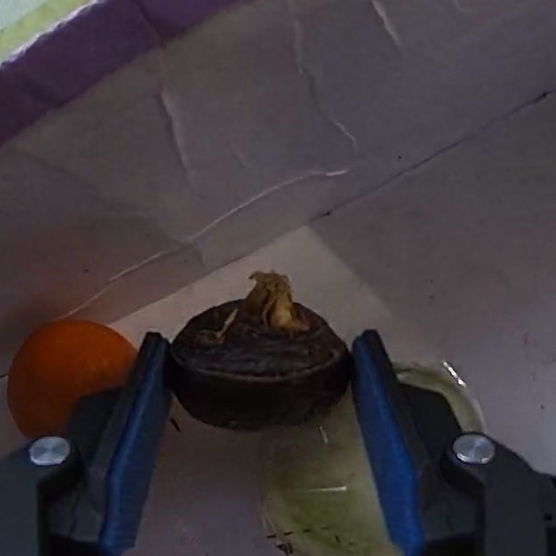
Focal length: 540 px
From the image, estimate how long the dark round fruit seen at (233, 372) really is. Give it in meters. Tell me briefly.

0.039 m, roughly.

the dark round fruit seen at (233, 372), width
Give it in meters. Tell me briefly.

I'd put it at 0.023 m.

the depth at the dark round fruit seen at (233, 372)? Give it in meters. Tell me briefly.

About 0.106 m.

